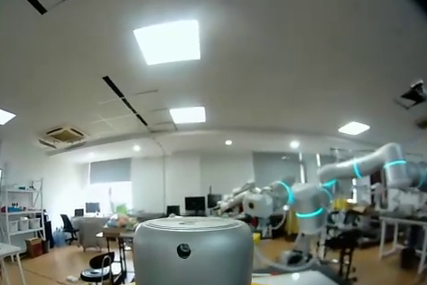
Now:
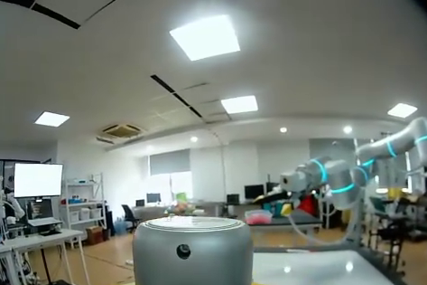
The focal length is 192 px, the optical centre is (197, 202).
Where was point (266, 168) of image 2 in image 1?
[208, 180]
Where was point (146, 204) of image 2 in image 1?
[85, 215]
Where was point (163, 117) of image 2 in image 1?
[108, 122]
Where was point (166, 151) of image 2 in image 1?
[108, 159]
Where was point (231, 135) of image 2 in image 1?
[175, 145]
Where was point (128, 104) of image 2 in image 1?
[75, 106]
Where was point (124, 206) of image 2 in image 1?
[62, 216]
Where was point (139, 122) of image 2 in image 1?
[83, 127]
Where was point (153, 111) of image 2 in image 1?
[99, 116]
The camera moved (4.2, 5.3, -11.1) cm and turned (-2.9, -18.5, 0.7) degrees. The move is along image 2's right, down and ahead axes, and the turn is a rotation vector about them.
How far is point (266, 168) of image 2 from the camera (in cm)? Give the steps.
In image 1: (208, 180)
Lens distortion: small
With the camera's turn undone = (208, 180) rotated by (2.9, 18.5, -0.7) degrees = (274, 167)
Disparity in x = 274 - 266 = 8 px, too small to triangulate
Estimated depth ≈ 470.4 cm
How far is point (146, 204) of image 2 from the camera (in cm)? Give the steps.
In image 1: (85, 215)
Lens distortion: too large to triangulate
Estimated depth ≈ 576.2 cm
